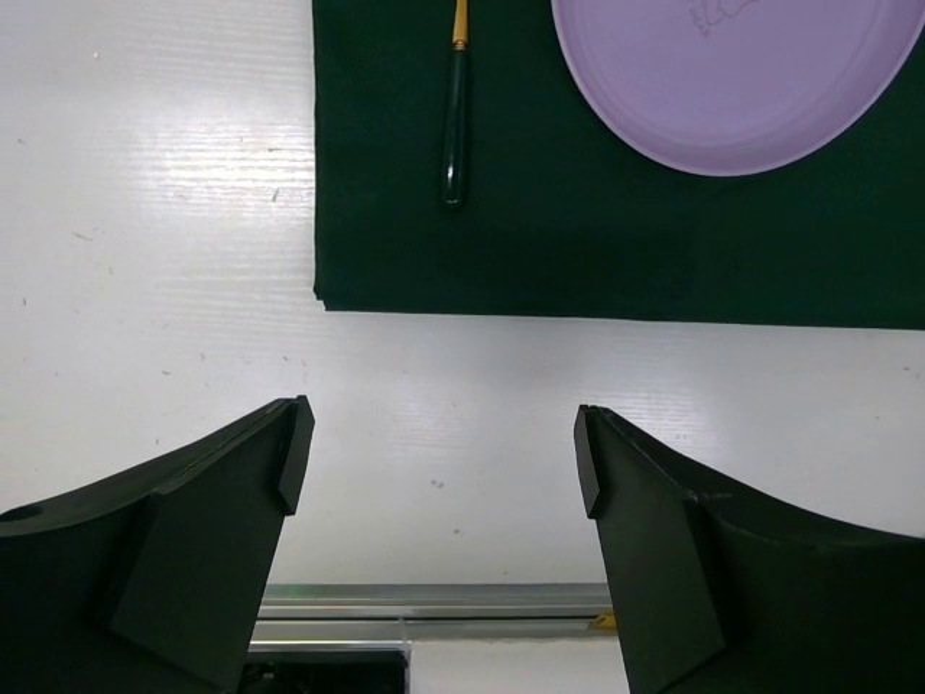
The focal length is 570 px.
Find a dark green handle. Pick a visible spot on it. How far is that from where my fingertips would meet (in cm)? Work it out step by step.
Where the fingertips would meet: at (439, 416), depth: about 14.9 cm
Dark green handle: at (457, 104), depth: about 31.0 cm
Ahead = object depth - fingertip depth = 31.0 - 14.9 = 16.1 cm
Right of the fingertips: about 0.3 cm
Down from the fingertips: about -15.2 cm
Total distance = sqrt(ahead^2 + right^2 + down^2) = sqrt(16.1^2 + 0.3^2 + (-15.2)^2) = 22.1 cm
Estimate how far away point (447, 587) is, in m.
0.416
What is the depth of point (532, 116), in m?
0.317
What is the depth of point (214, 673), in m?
0.102
